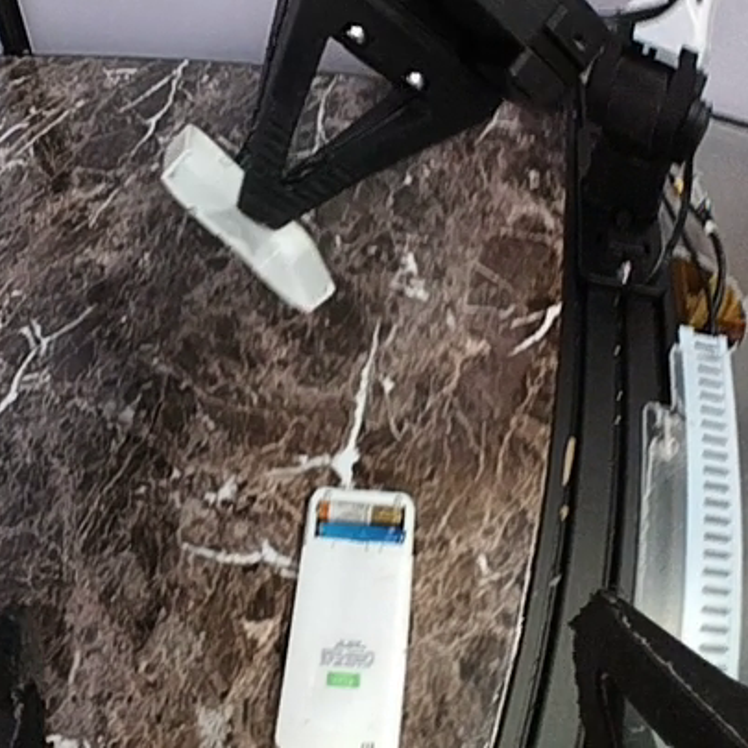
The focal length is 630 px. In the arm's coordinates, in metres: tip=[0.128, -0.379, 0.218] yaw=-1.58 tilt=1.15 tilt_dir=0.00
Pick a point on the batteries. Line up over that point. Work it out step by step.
Batteries: pixel (368, 512)
Spot straight below the gripper: (323, 726)
Error right in the picture ≈ 0.025 m
Error up in the picture ≈ 0.107 m
Picture right, in the arm's axes = (cos(yaw), sin(yaw)) = (cos(-1.58), sin(-1.58)) = (-0.009, -1.000)
Picture up, in the arm's axes = (-sin(yaw), cos(yaw)) = (1.000, -0.009)
Move = error right × picture right + error up × picture up = 0.025 × (-0.009, -1.000) + 0.107 × (1.000, -0.009) = (0.107, -0.026) m
New position = tip + move = (0.128, -0.379) + (0.107, -0.026) = (0.235, -0.405) m
Length of the move = √(0.107² + (-0.026)²) = 0.110 m
Lined up already (within 0.02 m)? 0.110 ≥ 0.02, so no
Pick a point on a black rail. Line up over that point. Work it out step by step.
Black rail: pixel (590, 416)
Spot straight below the gripper: (323, 726)
Error right in the picture ≈ 0.165 m
Error up in the picture ≈ 0.163 m
Picture right, in the arm's axes = (cos(yaw), sin(yaw)) = (cos(-1.58), sin(-1.58)) = (-0.009, -1.000)
Picture up, in the arm's axes = (-sin(yaw), cos(yaw)) = (1.000, -0.009)
Move = error right × picture right + error up × picture up = 0.165 × (-0.009, -1.000) + 0.163 × (1.000, -0.009) = (0.162, -0.166) m
New position = tip + move = (0.128, -0.379) + (0.162, -0.166) = (0.290, -0.545) m
Length of the move = √(0.162² + (-0.166)²) = 0.232 m
Lined up already (within 0.02 m)? 0.232 ≥ 0.02, so no
